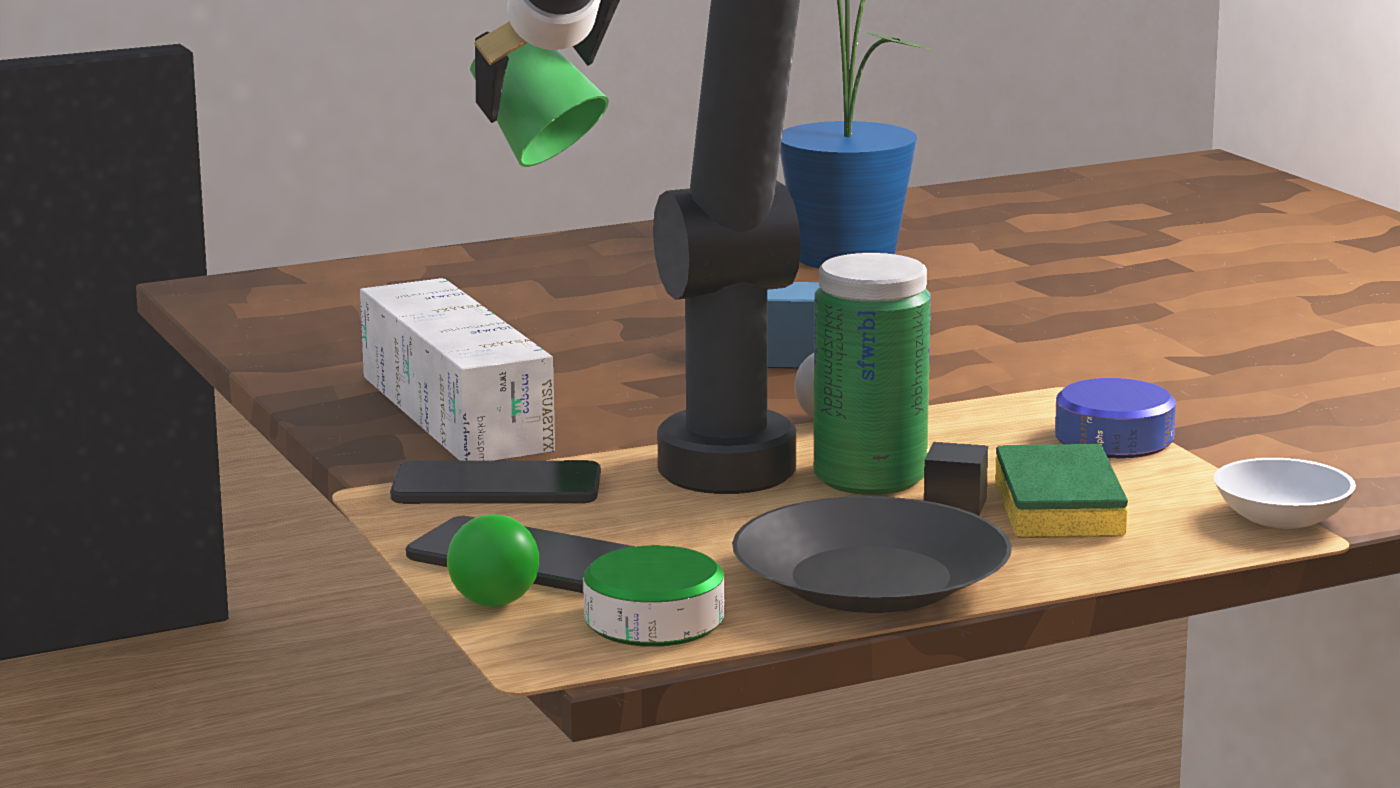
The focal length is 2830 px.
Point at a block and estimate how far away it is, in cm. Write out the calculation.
Location: (956, 475)
Edges: (954, 506), (957, 443)
Apparent span = sqrt((957 - 954)**2 + (506 - 443)**2) = 63 px
True span ~ 4.3 cm
Distance = focal length * true span / apparent span = 2830 * 4.3 / 63 = 193.2 cm
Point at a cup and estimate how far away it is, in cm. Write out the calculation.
Location: (545, 104)
Edges: (505, 135), (574, 66)
Apparent span = sqrt((574 - 505)**2 + (135 - 66)**2) = 98 px
True span ~ 8.0 cm
Distance = focal length * true span / apparent span = 2830 * 8.0 / 98 = 231.0 cm
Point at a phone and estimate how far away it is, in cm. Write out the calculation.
Location: (496, 482)
Edges: (393, 482), (599, 482)
Apparent span = 599 - 393 = 206 px
True span ~ 14.1 cm
Distance = focal length * true span / apparent span = 2830 * 14.1 / 206 = 193.7 cm
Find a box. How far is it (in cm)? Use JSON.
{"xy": [458, 370], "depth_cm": 198.4}
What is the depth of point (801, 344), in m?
2.204
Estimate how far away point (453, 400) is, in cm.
200.4
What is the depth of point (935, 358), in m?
2.234
